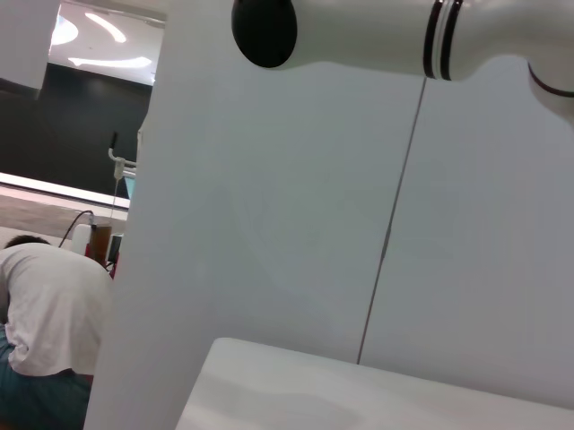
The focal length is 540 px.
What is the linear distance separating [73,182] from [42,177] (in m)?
0.291

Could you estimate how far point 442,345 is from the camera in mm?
791

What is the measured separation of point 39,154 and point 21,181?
30.6cm

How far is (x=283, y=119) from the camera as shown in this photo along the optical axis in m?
0.752

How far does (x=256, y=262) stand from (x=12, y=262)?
1044 mm

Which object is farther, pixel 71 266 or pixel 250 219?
pixel 71 266

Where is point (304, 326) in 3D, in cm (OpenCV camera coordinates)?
(1.6, 15.9, 78.1)

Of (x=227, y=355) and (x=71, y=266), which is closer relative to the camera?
(x=227, y=355)

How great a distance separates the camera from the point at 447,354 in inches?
31.19

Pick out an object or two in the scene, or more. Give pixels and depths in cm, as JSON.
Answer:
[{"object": "person", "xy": [40, 305], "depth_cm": 138.2}, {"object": "white wall", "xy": [296, 225], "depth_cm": 76.6}]

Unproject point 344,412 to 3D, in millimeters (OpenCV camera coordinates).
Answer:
(55, 209, 580)

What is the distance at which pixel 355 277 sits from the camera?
0.776m

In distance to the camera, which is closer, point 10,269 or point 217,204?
point 217,204

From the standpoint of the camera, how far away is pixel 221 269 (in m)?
0.769

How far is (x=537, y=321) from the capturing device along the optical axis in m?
0.793

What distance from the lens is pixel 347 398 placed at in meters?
0.622

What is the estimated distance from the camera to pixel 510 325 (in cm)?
79.1

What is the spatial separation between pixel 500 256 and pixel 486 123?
0.191m
